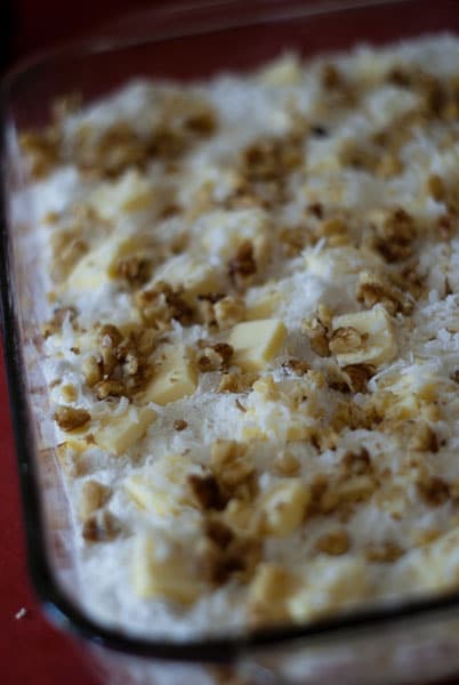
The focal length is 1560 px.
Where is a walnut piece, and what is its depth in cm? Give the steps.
Pixel: (163, 306)
Opposite edges: (135, 296), (193, 315)
Apparent size = sqrt((193 - 135)^2 + (315 - 296)^2) = 61 px
Actual size: about 2.0 cm
Distance = focal length * actual size / apparent size = 1560 * 2.0 / 61 = 51.1 cm
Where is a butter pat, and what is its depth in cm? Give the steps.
Pixel: (162, 573)
Opposite edges: (133, 550), (194, 599)
Apparent size = sqrt((194 - 133)^2 + (599 - 550)^2) = 78 px
Actual size: about 2.1 cm
Distance = focal length * actual size / apparent size = 1560 * 2.1 / 78 = 42.0 cm
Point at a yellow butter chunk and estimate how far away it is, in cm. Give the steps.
Pixel: (101, 264)
Opposite edges: (71, 288), (134, 239)
Apparent size = sqrt((134 - 71)^2 + (288 - 239)^2) = 80 px
Actual size: about 2.6 cm
Distance = focal length * actual size / apparent size = 1560 * 2.6 / 80 = 50.7 cm
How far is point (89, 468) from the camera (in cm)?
45.6
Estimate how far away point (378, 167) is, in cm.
55.1
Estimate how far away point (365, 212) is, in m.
0.529
